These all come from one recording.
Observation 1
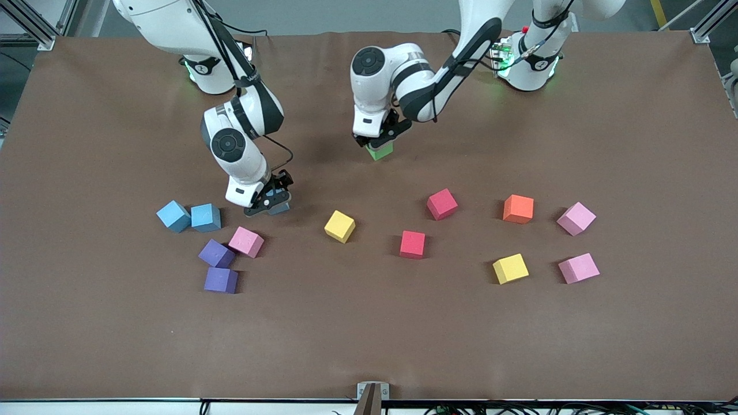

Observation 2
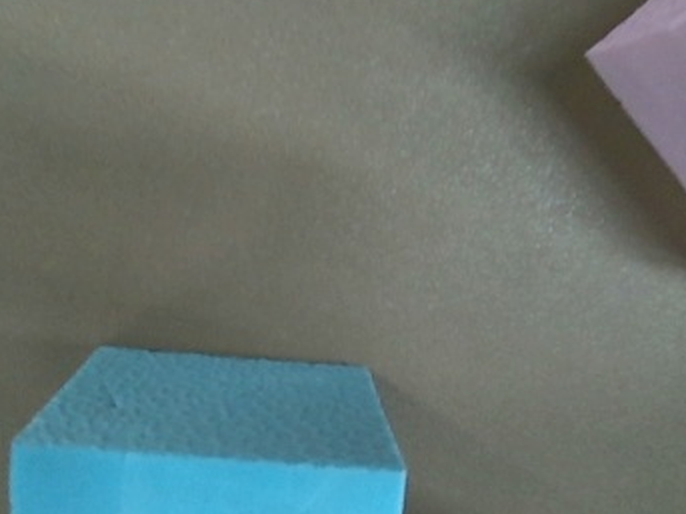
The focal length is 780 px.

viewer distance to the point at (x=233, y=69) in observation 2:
16 cm
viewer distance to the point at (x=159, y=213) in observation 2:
16 cm
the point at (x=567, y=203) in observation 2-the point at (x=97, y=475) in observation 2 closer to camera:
The point at (x=97, y=475) in observation 2
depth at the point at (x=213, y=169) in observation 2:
16 cm
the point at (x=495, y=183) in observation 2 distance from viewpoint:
16 cm
